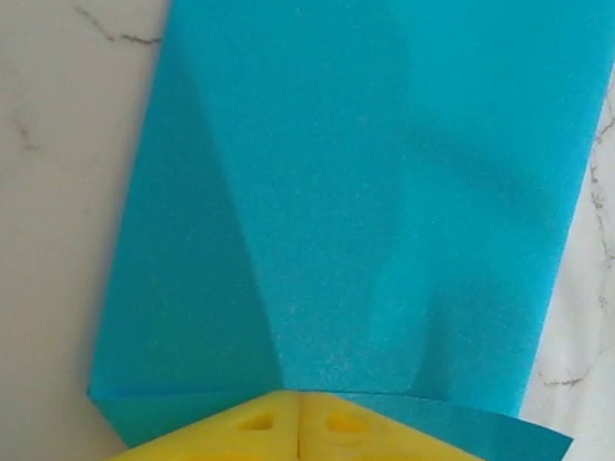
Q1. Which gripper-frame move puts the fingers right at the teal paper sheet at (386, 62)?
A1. The move that takes the tool tip to the teal paper sheet at (386, 62), in its own frame, is 14 mm to the right, 52 mm up and 28 mm forward.

